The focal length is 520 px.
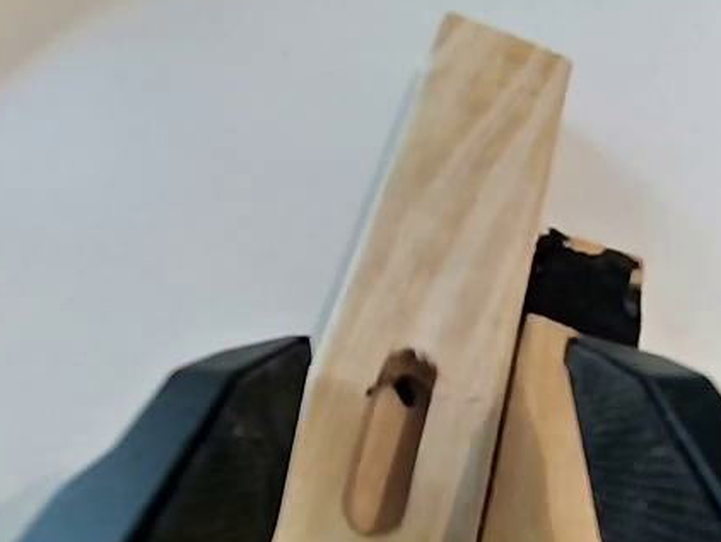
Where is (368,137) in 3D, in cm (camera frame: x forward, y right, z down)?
(14.6, 0.3, -3.5)

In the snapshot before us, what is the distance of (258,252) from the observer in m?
0.128

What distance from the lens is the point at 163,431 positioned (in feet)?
0.209

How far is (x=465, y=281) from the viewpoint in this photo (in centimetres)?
10.3

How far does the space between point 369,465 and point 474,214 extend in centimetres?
5.6

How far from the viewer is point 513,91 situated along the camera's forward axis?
127 mm

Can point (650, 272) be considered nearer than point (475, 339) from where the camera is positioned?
No

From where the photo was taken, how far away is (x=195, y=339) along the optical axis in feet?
0.383

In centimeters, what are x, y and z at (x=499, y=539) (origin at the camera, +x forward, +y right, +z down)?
(8.5, 2.5, 4.8)

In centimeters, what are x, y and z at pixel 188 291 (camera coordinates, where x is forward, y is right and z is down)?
(12.2, -3.8, 0.5)

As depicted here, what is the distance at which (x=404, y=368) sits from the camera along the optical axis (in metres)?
0.097

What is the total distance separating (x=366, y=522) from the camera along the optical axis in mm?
86

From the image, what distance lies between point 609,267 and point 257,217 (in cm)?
8.4

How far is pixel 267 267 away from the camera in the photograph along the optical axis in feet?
0.412

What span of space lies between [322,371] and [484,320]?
33mm

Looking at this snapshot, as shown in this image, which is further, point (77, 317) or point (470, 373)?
point (77, 317)

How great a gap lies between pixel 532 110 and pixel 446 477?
0.286 ft

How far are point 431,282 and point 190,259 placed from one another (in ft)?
0.190

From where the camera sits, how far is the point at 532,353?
0.101 meters

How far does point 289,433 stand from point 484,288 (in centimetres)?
4.7

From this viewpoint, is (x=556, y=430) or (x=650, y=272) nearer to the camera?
(x=556, y=430)
